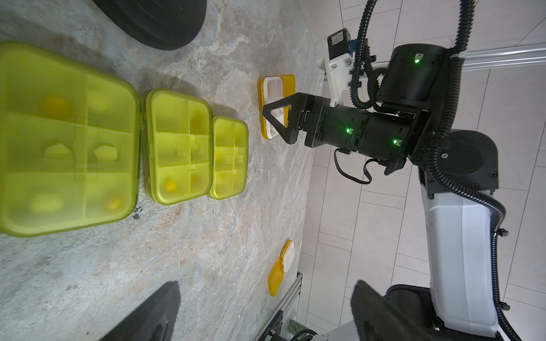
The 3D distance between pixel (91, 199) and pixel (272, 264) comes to 15.9 in.
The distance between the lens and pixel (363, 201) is 25.1 in.
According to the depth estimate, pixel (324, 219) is 27.6 in from the camera.
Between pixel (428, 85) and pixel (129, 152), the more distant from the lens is pixel (428, 85).
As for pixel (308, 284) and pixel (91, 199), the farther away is pixel (308, 284).
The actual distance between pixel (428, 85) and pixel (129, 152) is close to 12.3 in.
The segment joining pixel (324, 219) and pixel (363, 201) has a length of 5.7 in.
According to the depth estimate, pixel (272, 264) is 18.2 in from the camera.
